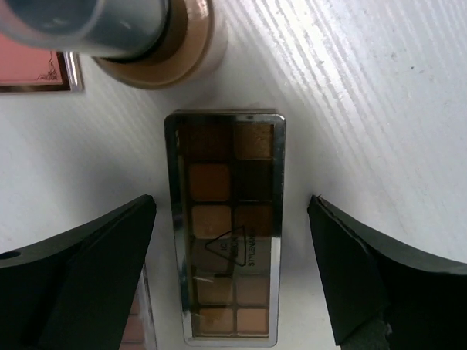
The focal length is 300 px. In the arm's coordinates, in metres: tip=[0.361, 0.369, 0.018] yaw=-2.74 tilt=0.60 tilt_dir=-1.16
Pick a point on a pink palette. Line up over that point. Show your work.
Pink palette: at (26, 68)
Where the gripper would land: (231, 203)
Gap right in the picture ≈ -0.082 m
Gap up in the picture ≈ 0.063 m
Picture right, in the arm's axes = (cos(yaw), sin(yaw)) = (cos(-2.74), sin(-2.74)) = (-0.920, -0.391)
Picture up, in the arm's axes = (-sin(yaw), cos(yaw)) = (0.391, -0.920)
Move = gap right × picture right + gap up × picture up = -0.082 × (-0.920, -0.391) + 0.063 × (0.391, -0.920) = (0.100, -0.026) m
New position = tip + move = (0.361, 0.369) + (0.100, -0.026) = (0.461, 0.343) m
Length of the move = √(0.100² + (-0.026)²) = 0.103 m
Lined up already (within 0.02 m)? 0.103 ≥ 0.02, so no
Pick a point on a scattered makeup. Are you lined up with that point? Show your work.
Scattered makeup: at (225, 155)
Where the gripper would land: (231, 203)
Gap right in the picture ≈ -0.002 m
Gap up in the picture ≈ 0.027 m
Picture right, in the arm's axes = (cos(yaw), sin(yaw)) = (cos(-2.74), sin(-2.74)) = (-0.920, -0.391)
Picture up, in the arm's axes = (-sin(yaw), cos(yaw)) = (0.391, -0.920)
Move = gap right × picture right + gap up × picture up = -0.002 × (-0.920, -0.391) + 0.027 × (0.391, -0.920) = (0.012, -0.024) m
New position = tip + move = (0.361, 0.369) + (0.012, -0.024) = (0.373, 0.345) m
Length of the move = √(0.012² + (-0.024)²) = 0.027 m
Lined up (within 0.02 m)? 0.027 ≥ 0.02, so no
